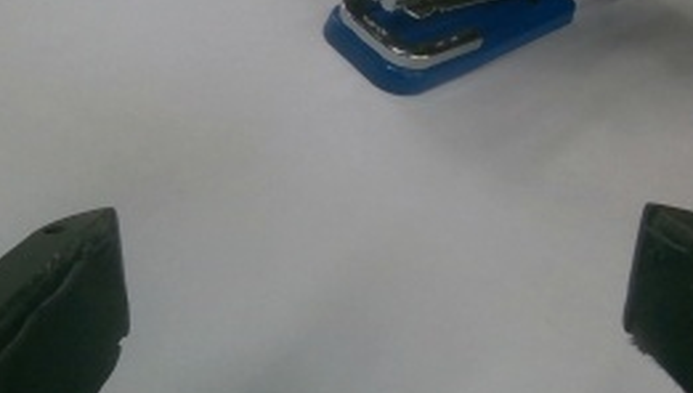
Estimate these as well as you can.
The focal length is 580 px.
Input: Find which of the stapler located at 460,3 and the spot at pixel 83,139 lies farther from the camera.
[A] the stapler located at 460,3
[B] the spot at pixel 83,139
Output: A
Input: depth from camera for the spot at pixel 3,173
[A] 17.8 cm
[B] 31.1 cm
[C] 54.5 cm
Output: A
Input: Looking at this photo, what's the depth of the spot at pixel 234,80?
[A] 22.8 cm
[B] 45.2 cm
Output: A
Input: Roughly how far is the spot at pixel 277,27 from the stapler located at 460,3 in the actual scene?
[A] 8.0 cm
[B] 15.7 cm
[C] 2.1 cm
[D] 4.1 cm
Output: A
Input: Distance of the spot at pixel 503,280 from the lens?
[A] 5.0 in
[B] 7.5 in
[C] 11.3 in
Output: B
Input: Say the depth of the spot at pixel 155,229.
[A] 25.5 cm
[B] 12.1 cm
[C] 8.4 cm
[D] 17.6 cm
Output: D
